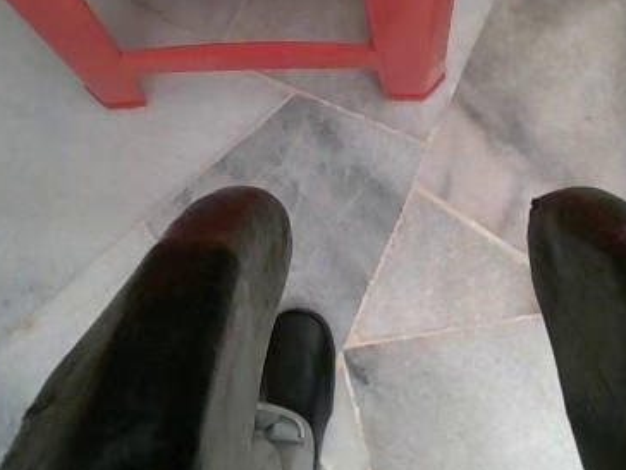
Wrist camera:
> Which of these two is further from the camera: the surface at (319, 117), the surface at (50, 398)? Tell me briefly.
The surface at (319, 117).
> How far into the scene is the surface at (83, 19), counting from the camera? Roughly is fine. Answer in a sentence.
It's roughly 47 centimeters from the lens.
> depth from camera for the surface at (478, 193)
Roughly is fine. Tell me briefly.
Around 65 centimeters.
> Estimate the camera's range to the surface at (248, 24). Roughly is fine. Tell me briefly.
Estimated at 67 centimeters.
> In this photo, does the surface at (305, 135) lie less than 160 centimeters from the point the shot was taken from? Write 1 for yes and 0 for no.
1
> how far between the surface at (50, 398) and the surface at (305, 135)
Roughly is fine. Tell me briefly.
~61 centimeters
